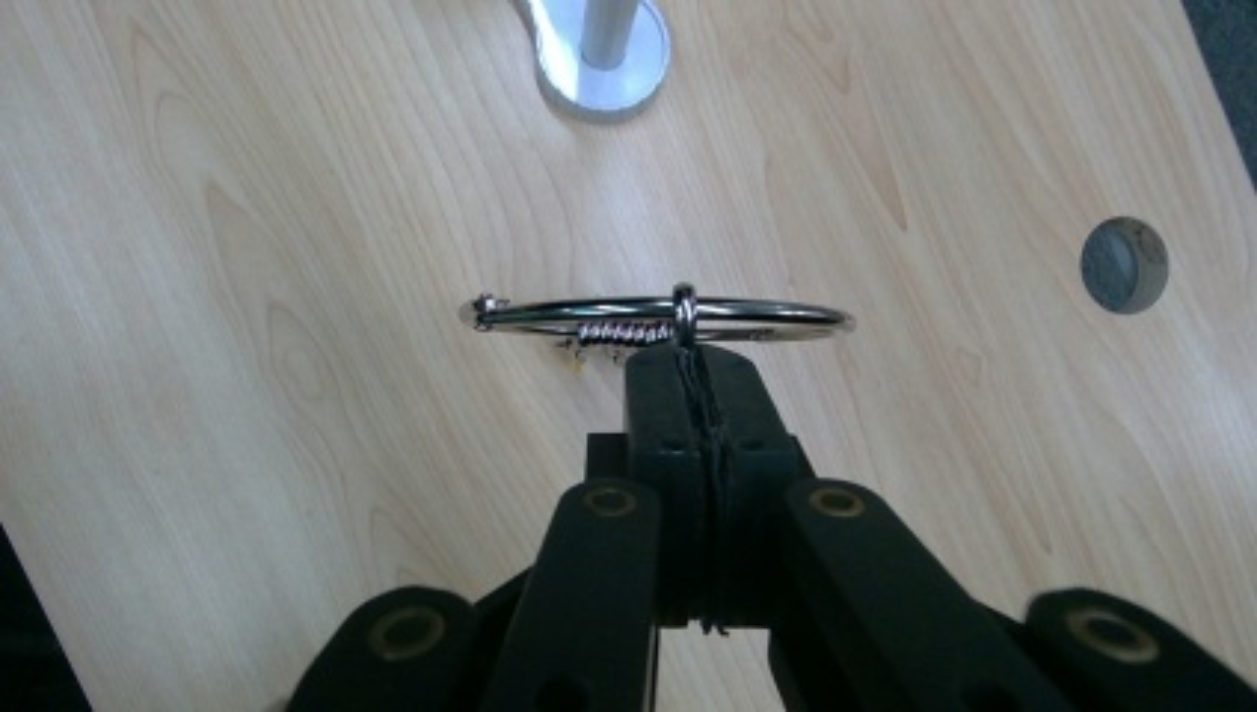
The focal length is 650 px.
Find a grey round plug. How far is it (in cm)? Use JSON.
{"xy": [1125, 262], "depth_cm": 32.2}
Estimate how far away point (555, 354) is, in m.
0.29
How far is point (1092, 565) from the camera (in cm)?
32.1
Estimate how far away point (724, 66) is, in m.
0.29
